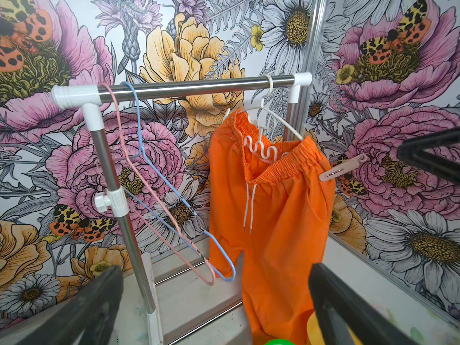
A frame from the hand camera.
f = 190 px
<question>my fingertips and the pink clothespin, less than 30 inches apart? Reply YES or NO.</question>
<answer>YES</answer>
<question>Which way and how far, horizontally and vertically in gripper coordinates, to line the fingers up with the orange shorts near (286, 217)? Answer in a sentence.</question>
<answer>The sideways and vertical offset from the gripper's axis to the orange shorts near (286, 217) is 5.4 inches right and 6.7 inches down.</answer>
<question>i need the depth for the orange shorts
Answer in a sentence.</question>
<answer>From where the picture was taken, the orange shorts are about 15.2 inches away.</answer>
